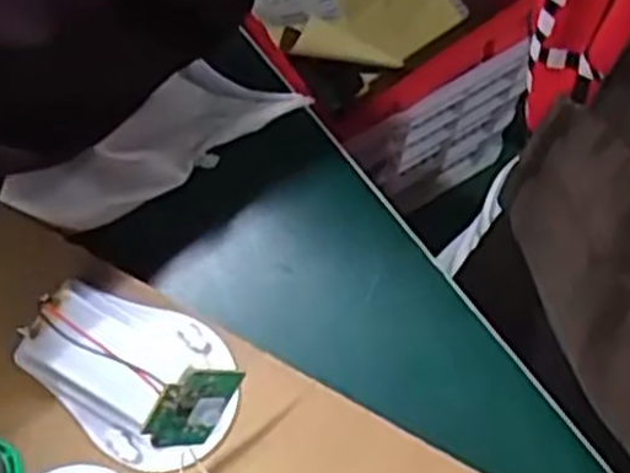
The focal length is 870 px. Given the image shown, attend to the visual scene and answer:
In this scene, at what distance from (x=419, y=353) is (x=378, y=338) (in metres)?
0.017

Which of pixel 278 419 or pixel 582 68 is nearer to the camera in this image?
pixel 582 68

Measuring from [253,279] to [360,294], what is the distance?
43mm

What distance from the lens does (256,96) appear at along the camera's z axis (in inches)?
13.90

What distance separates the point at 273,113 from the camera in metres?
0.340

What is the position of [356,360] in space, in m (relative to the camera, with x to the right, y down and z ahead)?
(0.016, 0.048, 0.341)

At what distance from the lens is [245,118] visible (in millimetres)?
341

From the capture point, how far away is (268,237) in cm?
36.0

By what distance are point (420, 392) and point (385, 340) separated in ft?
0.081

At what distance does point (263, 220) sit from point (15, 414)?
0.389ft

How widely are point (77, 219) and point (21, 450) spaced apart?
0.289ft

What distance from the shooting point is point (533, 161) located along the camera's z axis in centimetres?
29.1

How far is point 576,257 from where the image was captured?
28.7cm

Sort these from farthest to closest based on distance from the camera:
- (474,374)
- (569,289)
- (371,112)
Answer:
(371,112) → (474,374) → (569,289)

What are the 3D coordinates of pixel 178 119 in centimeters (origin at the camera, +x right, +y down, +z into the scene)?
(-5.5, -4.7, 35.0)

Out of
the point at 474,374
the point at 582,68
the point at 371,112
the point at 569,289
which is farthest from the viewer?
the point at 371,112

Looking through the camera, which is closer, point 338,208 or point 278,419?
point 278,419

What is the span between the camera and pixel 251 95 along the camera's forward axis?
356 mm

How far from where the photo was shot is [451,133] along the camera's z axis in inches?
39.35

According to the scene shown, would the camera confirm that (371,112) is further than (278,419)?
Yes

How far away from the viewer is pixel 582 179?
274 mm

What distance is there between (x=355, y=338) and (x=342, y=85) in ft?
1.963

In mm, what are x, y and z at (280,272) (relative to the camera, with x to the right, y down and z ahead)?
(-14, 14, 355)
